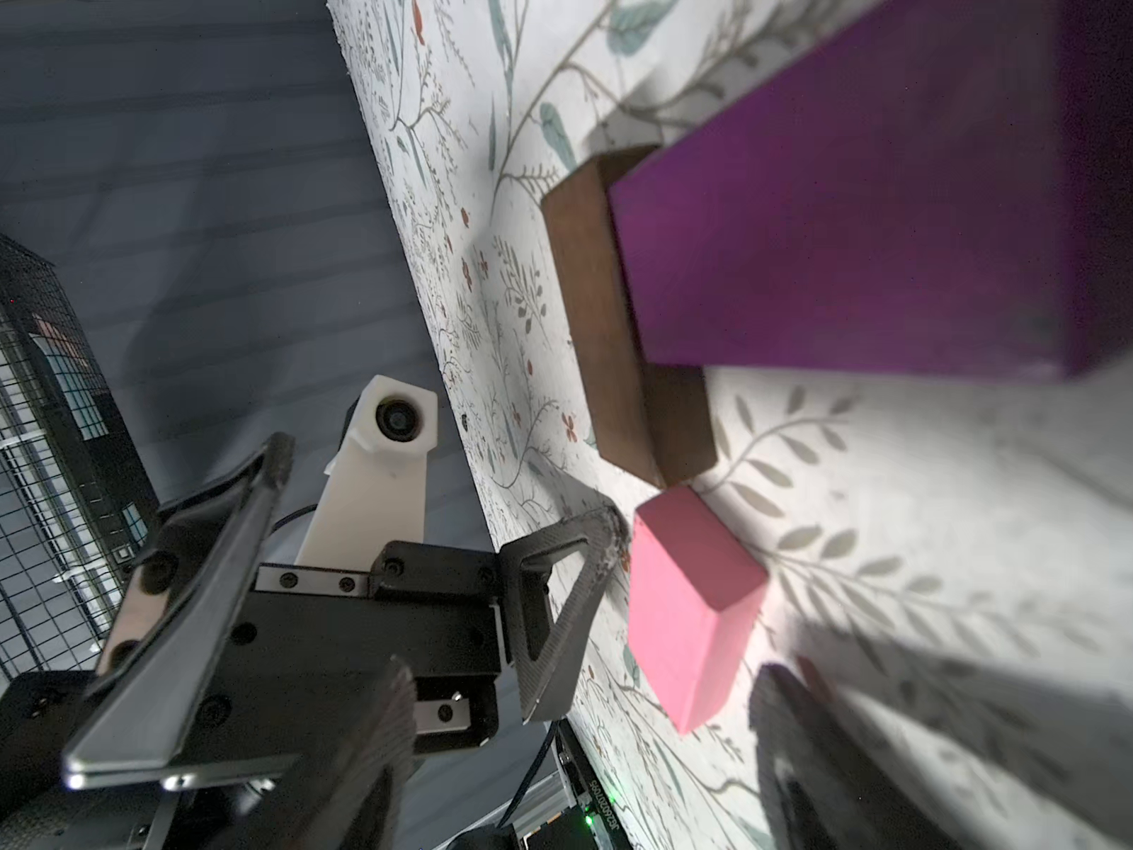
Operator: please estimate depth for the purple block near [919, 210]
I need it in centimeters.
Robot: Around 3.8 centimeters.
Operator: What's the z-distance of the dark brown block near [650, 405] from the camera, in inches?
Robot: Around 3.6 inches.
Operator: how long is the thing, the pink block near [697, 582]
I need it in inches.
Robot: Around 2.2 inches.
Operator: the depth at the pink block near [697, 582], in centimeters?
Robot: Around 9.4 centimeters.
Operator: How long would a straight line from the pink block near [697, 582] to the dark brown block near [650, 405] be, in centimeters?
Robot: Around 3.4 centimeters.
